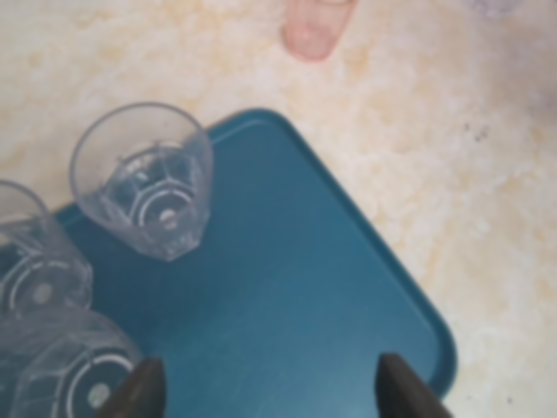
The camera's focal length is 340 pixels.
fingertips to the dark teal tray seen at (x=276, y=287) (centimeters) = 18.2
